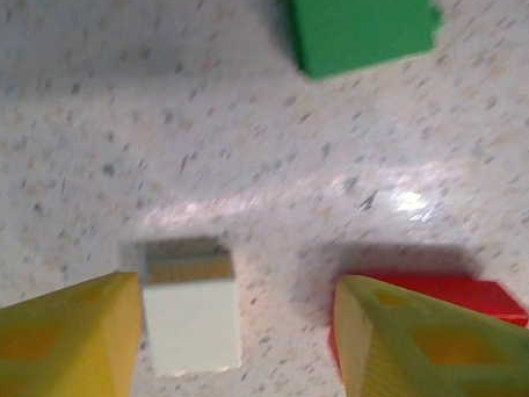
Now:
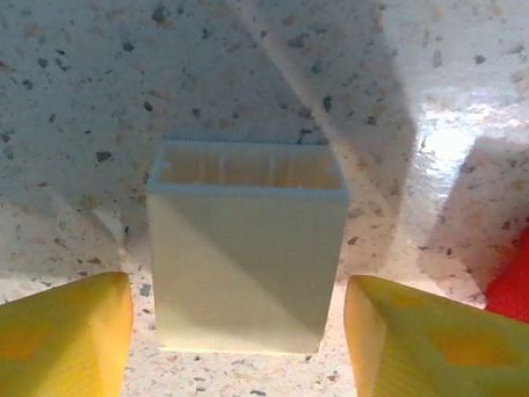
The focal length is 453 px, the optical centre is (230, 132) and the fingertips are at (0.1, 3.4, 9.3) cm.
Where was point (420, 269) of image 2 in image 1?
[293, 312]
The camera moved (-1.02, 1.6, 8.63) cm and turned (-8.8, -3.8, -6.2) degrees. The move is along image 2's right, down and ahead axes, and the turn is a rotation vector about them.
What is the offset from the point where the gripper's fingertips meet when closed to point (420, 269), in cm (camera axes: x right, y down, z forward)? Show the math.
In image 1: (293, 312)
Lens distortion: small
Corrected for the turn = (293, 312) rotated by (8.8, 3.8, 6.2) degrees = (305, 244)
Parallax in x = 305 - 420 = -115 px
Pixels from centre = 305 - 230 = 75 px
Depth = (focal length · move right - pixels from centre · move ahead) / parallax = (453 · (-1.02) - 75 · 8.63) / (-115) = (-462.06 - 647.25) / (-115) = -1109.31 / (-115) = 9.6 cm
Right of the camera = (x - centre x) · depth / focal length = (420 - 230) · 9.6 / 453 = 4.0 cm
Down from the camera = (y - centre y) · depth / focal length = (269 - 132) · 9.6 / 453 = 2.9 cm
Offset = (right, down, depth) - fingertips = (4.0, 2.9, 9.6) - (0.1, 3.4, 9.3) = (3.9, -0.5, 0.3) cm
Between the fingers? maybe
